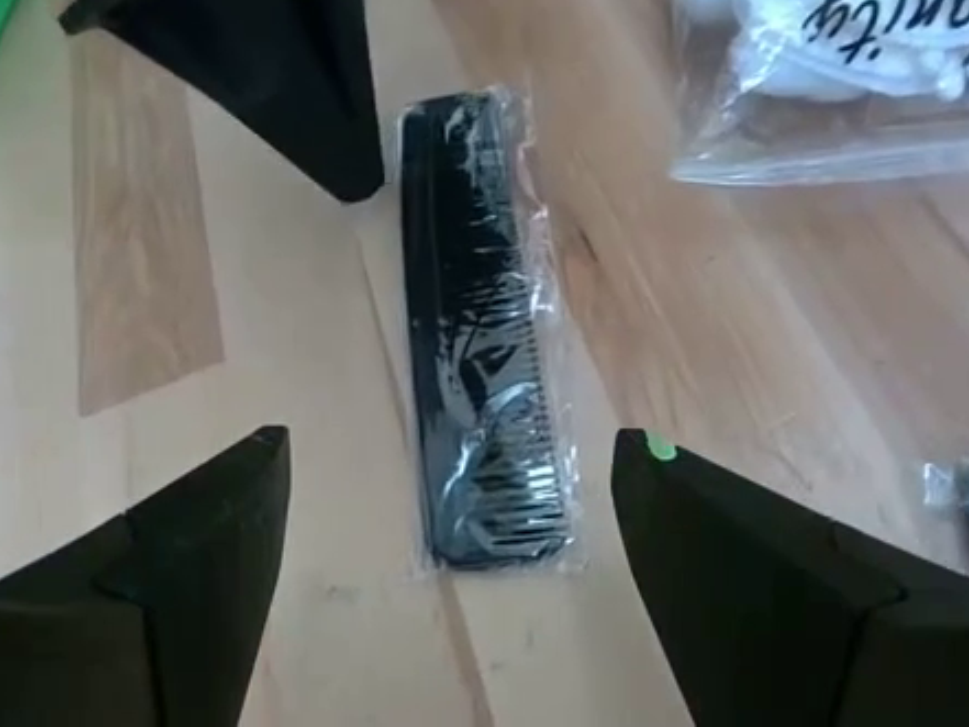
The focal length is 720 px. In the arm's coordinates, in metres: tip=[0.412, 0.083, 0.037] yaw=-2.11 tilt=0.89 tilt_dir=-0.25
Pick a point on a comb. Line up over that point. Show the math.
Comb: at (484, 420)
Where the gripper would land: (511, 524)
Error right in the picture ≈ -0.004 m
Error up in the picture ≈ 0.023 m
Picture right, in the arm's axes = (cos(yaw), sin(yaw)) = (cos(-2.11), sin(-2.11)) = (-0.513, -0.858)
Picture up, in the arm's axes = (-sin(yaw), cos(yaw)) = (0.858, -0.513)
Move = error right * picture right + error up * picture up = -0.004 * (-0.513, -0.858) + 0.023 * (0.858, -0.513) = (0.022, -0.008) m
Goal = tip + move = (0.412, 0.083) + (0.022, -0.008) = (0.434, 0.075) m
Length of the move = sqrt(0.022^2 + (-0.008)^2) = 0.023 m
Lined up to begin with (within 0.02 m)? 0.023 >= 0.02, so no
